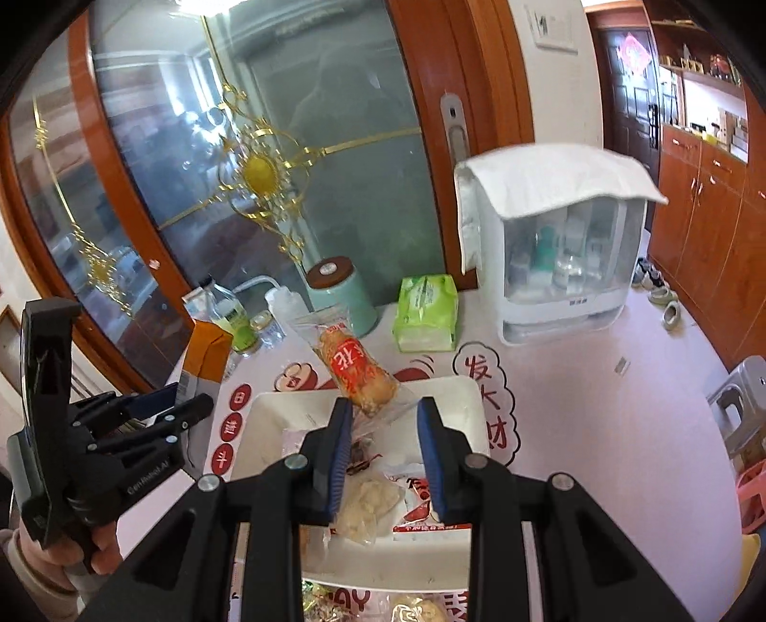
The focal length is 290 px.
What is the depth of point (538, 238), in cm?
39.7
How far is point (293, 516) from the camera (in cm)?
6.2
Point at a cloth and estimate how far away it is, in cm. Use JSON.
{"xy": [558, 175], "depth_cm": 26.5}
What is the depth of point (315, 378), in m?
0.516
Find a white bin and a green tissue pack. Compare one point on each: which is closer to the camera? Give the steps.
White bin: at (287, 407), depth ≈ 41.0 cm
Green tissue pack: at (426, 314), depth ≈ 46.3 cm
Compare the depths: 41.0 < 46.3
Closer: white bin
